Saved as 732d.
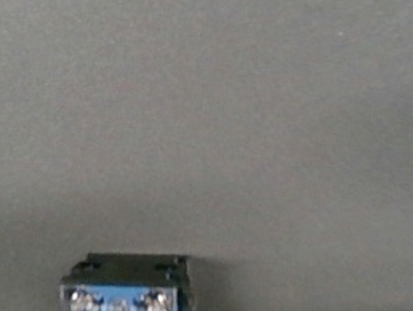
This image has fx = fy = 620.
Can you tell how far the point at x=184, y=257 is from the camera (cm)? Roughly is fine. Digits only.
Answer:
19
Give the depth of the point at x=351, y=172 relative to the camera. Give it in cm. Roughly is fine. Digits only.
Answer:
19
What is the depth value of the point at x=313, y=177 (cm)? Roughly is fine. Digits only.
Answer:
19
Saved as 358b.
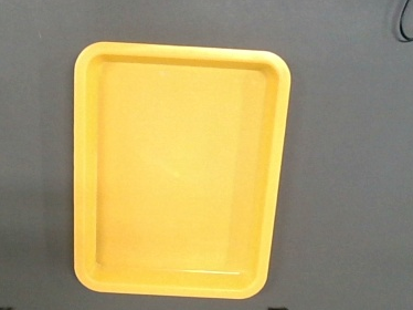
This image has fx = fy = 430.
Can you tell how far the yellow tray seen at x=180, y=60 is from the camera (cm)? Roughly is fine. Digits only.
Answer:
54
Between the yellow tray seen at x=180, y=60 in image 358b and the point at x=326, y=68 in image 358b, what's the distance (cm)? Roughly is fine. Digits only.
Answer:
19
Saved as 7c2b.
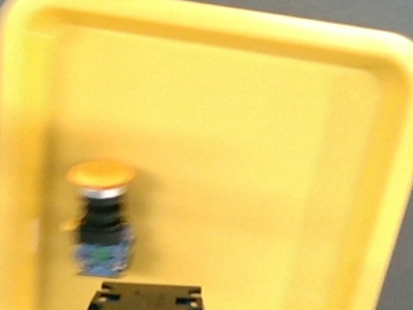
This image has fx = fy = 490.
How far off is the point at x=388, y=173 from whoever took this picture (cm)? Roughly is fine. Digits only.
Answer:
31
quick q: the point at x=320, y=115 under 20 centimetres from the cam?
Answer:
Nope
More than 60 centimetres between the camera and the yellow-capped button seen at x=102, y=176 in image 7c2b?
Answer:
Nope
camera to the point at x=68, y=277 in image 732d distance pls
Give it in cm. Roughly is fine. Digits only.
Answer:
18
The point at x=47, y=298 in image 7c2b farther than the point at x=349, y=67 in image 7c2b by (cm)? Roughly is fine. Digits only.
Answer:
5
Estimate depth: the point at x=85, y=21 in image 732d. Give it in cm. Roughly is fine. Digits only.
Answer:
18
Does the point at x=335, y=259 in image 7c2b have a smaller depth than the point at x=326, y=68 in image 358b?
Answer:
Yep
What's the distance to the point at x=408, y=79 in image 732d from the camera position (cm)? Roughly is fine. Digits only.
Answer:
18
